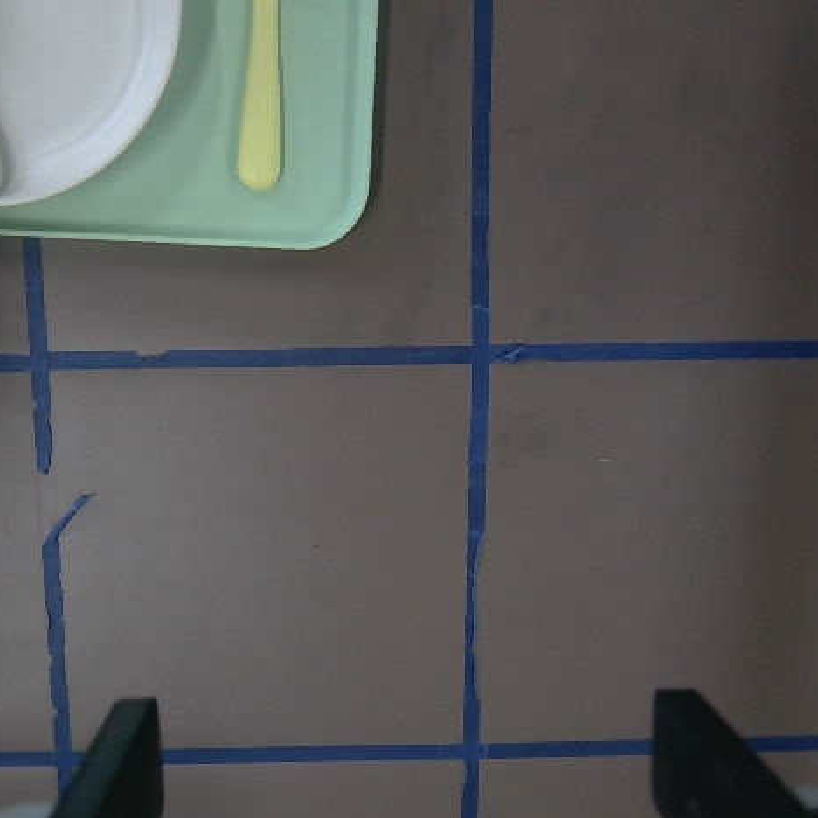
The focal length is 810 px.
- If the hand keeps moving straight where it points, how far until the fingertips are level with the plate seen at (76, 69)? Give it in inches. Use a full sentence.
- To be level with the plate seen at (76, 69), the gripper must still advance 11.2 inches.
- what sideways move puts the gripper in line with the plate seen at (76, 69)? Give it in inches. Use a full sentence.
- The left/right displacement of the plate seen at (76, 69) relative to the tool tip is 6.0 inches to the left.
